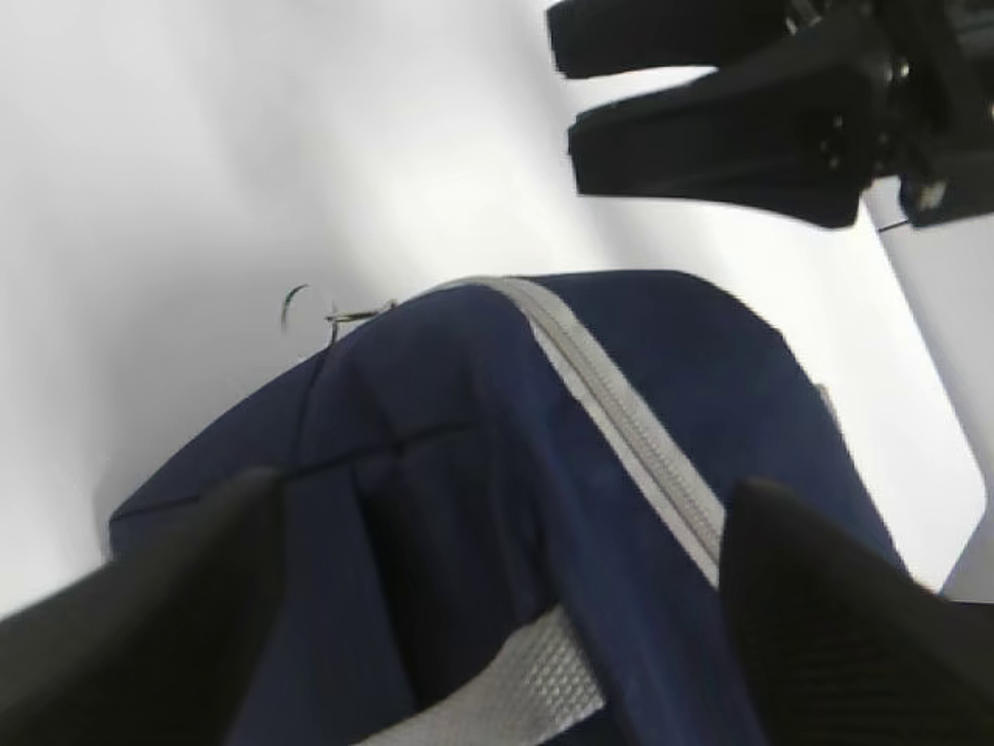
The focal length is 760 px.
* **gripper advance to level with the bag @ 516,457:** 4.1 centimetres
* **lateral correction for the bag @ 516,457:** Right: 0.1 centimetres
